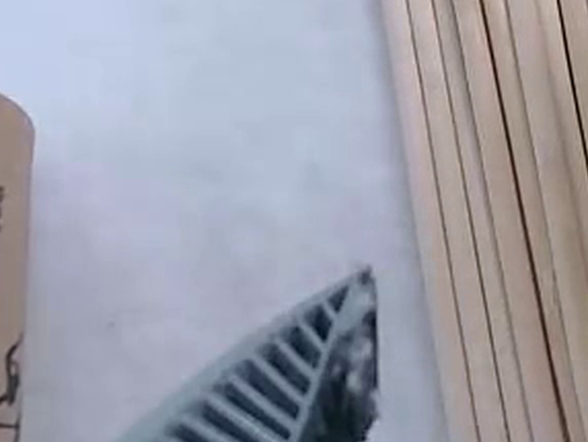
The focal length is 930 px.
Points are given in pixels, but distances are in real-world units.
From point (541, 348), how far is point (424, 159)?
44mm

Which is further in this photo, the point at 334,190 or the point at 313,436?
the point at 334,190

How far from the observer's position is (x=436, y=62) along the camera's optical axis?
18.9cm

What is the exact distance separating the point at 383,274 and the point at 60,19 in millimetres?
92

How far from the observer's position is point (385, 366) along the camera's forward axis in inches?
7.15

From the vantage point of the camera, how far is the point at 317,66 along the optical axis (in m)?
0.20

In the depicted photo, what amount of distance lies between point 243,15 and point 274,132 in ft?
0.09

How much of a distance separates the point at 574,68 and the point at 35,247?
0.381ft

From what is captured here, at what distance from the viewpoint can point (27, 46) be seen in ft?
0.70

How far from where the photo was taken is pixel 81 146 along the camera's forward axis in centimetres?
20.4

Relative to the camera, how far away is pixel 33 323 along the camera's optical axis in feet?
0.65

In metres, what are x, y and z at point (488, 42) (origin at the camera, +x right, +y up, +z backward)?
(0.040, 0.037, -0.188)

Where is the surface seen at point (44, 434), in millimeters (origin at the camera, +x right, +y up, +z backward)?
(-47, -40, -193)

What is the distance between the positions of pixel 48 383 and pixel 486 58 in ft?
0.35

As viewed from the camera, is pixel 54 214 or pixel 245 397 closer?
pixel 245 397

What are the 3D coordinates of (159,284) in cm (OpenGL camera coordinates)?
(-2.7, -1.2, -19.4)

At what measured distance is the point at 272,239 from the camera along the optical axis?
0.19m

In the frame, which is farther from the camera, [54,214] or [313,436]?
[54,214]

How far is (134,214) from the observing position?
19.8 centimetres

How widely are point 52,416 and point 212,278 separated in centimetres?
3.9

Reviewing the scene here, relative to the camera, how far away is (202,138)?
0.20 metres
